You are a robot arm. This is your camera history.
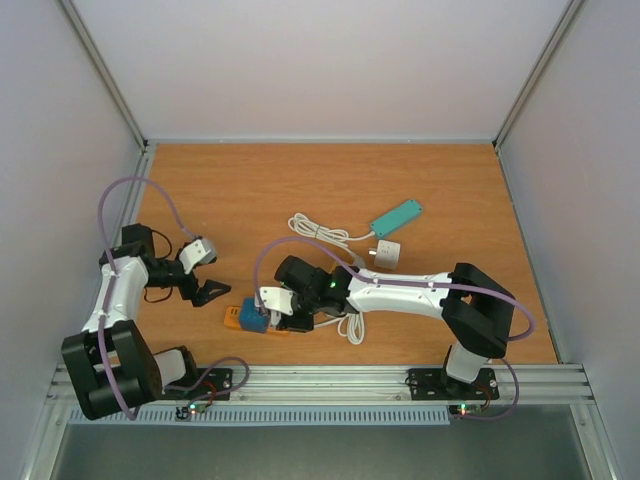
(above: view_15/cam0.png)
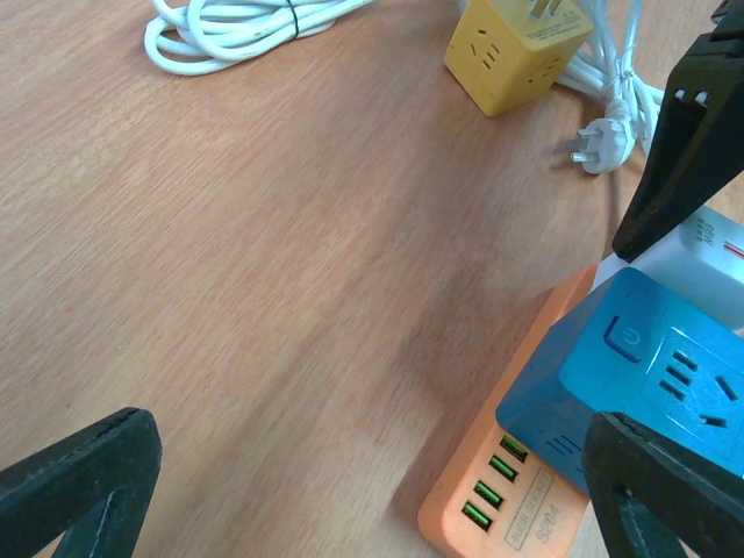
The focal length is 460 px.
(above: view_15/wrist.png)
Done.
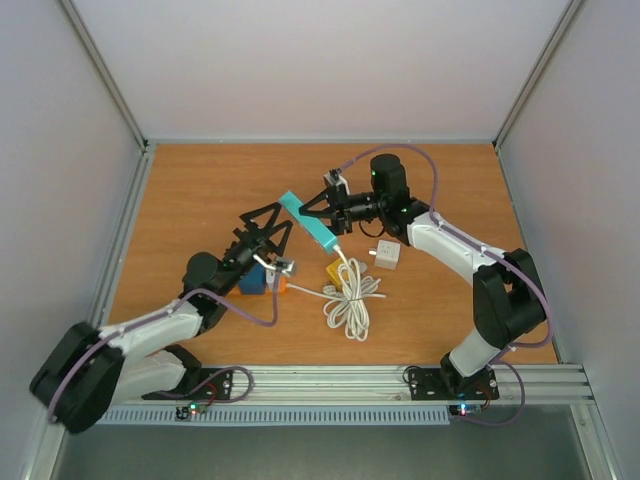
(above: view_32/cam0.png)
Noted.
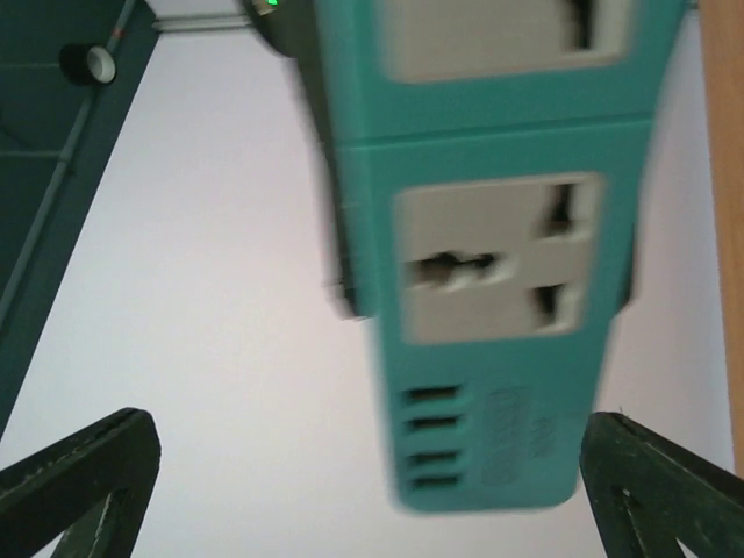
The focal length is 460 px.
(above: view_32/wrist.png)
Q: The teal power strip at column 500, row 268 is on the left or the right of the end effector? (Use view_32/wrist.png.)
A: right
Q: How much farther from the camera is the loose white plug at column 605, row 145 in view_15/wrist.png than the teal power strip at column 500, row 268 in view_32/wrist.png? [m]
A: 0.20
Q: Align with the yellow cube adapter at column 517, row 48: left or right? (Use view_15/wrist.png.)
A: right
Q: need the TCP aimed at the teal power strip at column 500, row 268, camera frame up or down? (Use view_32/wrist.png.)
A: up
